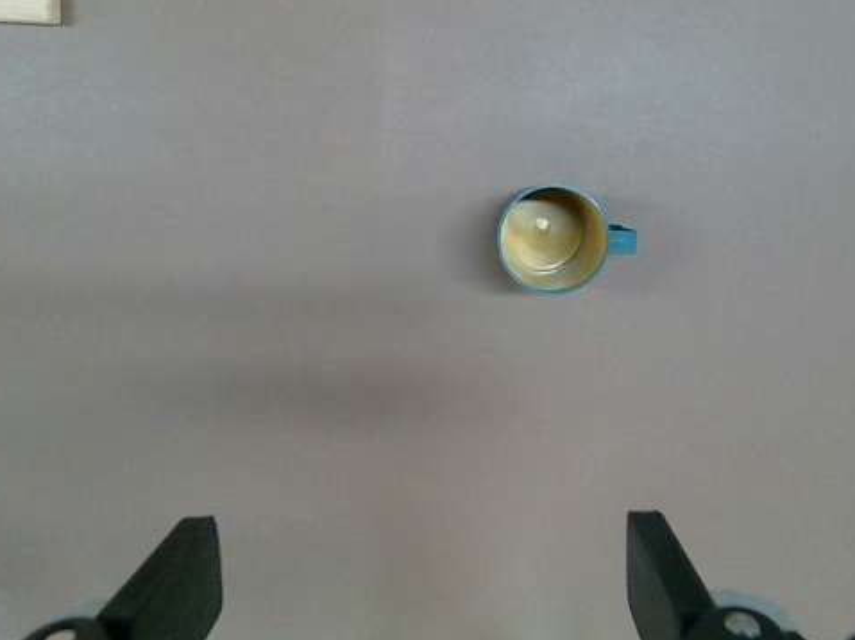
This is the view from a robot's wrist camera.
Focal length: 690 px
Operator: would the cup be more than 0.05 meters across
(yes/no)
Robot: yes
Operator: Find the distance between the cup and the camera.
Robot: around 0.596 meters
